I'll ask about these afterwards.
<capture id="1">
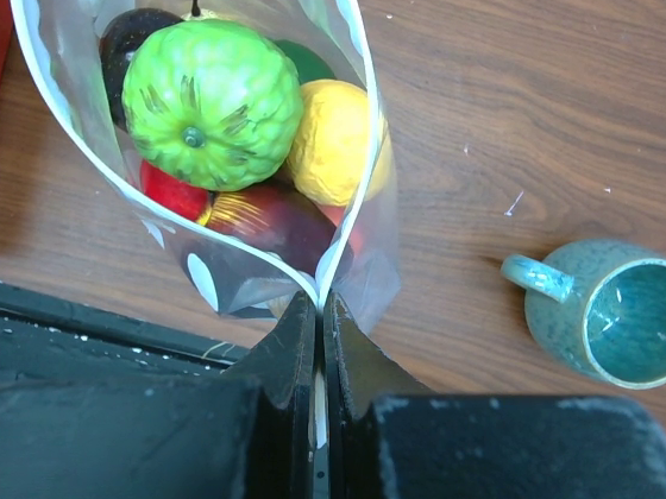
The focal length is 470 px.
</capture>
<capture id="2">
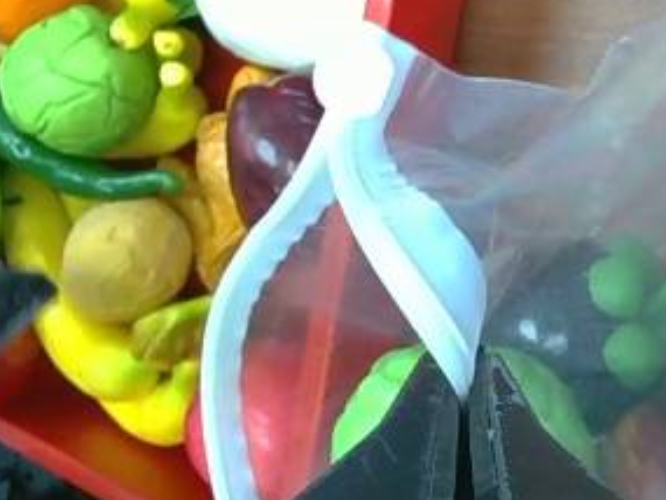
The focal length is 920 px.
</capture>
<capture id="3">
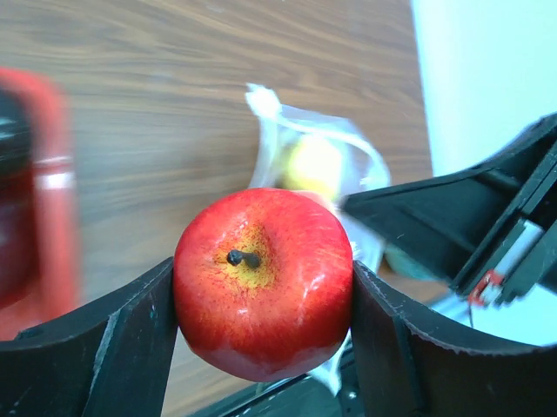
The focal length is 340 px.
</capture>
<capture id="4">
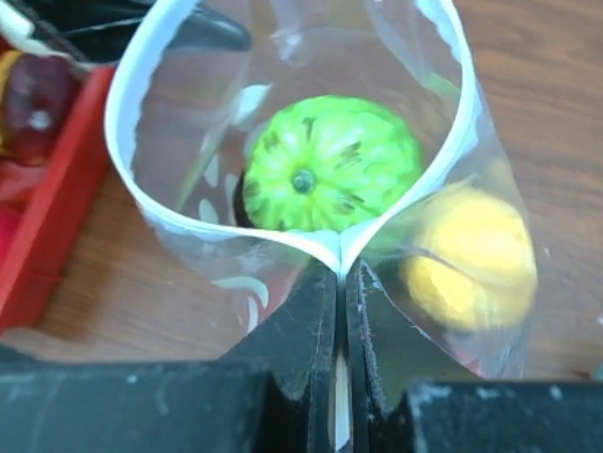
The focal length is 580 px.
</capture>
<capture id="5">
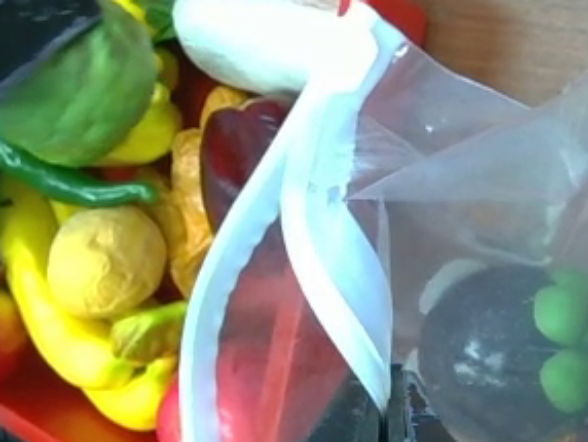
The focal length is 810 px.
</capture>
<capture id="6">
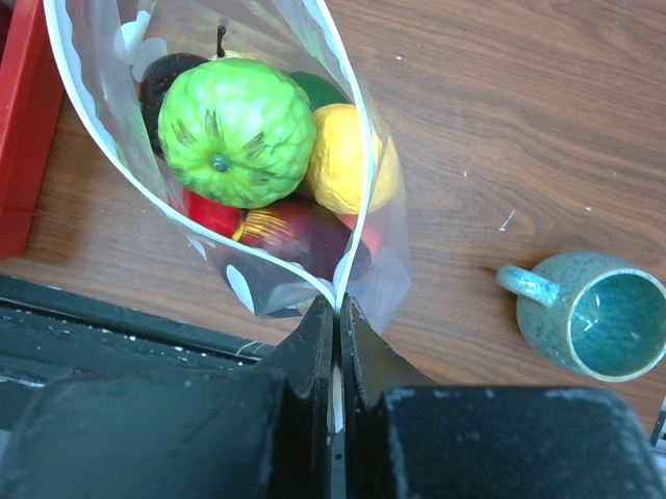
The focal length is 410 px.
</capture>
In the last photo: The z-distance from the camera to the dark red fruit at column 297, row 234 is twenty-one centimetres.
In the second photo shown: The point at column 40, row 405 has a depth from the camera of fifty-three centimetres.
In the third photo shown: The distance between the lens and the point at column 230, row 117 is thirty-nine centimetres.
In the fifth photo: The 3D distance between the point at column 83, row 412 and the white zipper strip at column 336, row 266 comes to thirty-eight centimetres.
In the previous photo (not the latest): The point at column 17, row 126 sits thirty-four centimetres from the camera.
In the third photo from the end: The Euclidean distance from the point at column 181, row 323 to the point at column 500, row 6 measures thirty-six centimetres.
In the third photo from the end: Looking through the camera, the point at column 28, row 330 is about forty-seven centimetres away.
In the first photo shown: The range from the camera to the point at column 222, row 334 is thirty-seven centimetres.
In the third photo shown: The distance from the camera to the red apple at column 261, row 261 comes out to twelve centimetres.
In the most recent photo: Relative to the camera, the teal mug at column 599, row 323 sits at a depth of thirty-eight centimetres.
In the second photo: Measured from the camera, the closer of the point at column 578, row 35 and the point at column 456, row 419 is the point at column 456, row 419.
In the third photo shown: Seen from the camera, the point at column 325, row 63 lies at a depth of forty-nine centimetres.
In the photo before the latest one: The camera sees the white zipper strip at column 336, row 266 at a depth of fourteen centimetres.
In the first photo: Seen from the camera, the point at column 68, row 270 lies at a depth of thirty-six centimetres.
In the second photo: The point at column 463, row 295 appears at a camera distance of thirteen centimetres.
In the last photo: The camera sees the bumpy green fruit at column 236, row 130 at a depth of seventeen centimetres.
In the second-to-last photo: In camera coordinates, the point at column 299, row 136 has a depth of seventeen centimetres.
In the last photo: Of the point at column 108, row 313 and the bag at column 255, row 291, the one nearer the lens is the bag at column 255, row 291.
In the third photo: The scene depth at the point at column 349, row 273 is twelve centimetres.
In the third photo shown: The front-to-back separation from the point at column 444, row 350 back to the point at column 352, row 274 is seven centimetres.
